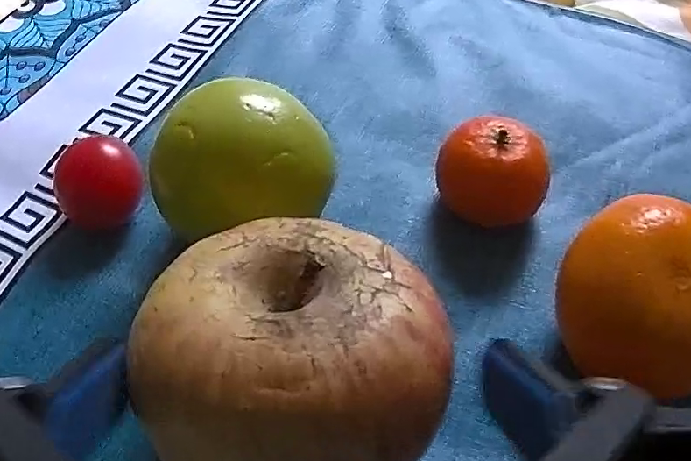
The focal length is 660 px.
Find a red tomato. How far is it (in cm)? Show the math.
Position in the image: (98, 181)
Endpoints: (99, 136), (99, 231)
Size in pixels = 231 − 136 = 95 px
Physical size ≈ 3.2 cm
Distance = focal length × physical size ÷ size in pixels = 660 × 3.2 ÷ 95 = 22.2 cm
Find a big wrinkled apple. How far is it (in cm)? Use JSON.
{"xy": [291, 387], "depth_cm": 10.4}
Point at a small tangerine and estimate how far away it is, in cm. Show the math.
Position in the image: (492, 170)
Endpoints: (434, 171), (550, 171)
Size in pixels = 550 − 434 = 116 px
Physical size ≈ 3.8 cm
Distance = focal length × physical size ÷ size in pixels = 660 × 3.8 ÷ 116 = 21.6 cm
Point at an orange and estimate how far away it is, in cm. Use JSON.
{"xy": [654, 295], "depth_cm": 14.5}
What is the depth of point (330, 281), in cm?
11.9
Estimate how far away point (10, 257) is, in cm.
21.6
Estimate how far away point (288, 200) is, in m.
0.186
